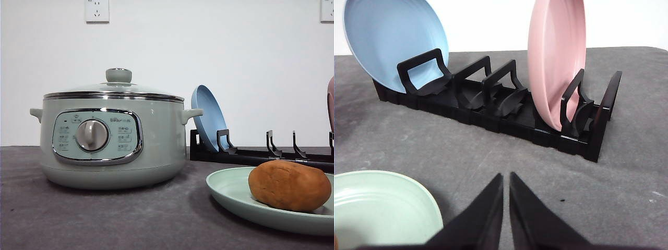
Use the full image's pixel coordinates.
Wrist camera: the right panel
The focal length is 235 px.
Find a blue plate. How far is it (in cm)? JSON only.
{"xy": [389, 44], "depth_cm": 42.3}
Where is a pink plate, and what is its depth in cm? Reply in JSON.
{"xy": [556, 57], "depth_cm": 34.8}
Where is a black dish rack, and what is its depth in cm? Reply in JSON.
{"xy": [506, 112], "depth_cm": 36.8}
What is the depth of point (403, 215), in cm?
23.3
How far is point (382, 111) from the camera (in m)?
0.418
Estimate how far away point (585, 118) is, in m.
0.347
